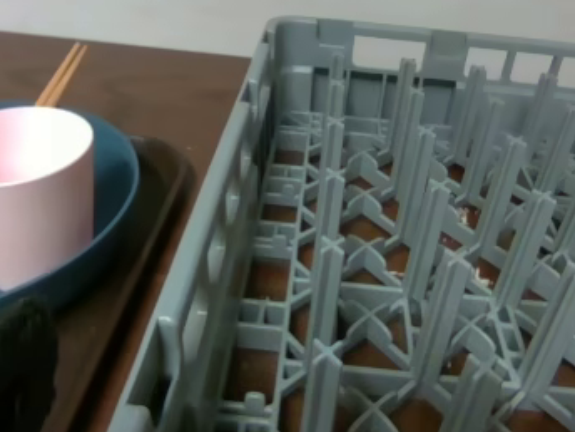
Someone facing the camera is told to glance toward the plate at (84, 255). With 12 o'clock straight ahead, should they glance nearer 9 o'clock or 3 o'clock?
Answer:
3 o'clock
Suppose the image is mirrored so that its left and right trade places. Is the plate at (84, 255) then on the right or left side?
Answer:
right
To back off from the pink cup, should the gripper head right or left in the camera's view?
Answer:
right
